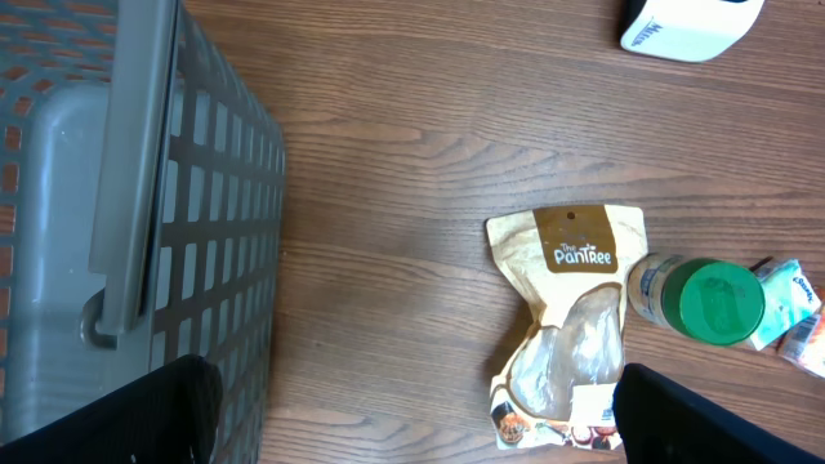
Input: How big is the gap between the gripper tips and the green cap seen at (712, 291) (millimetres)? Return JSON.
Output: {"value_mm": 323}
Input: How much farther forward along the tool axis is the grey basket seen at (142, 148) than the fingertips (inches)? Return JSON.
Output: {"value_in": 2.4}
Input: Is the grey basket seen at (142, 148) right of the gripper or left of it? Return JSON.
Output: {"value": "left"}
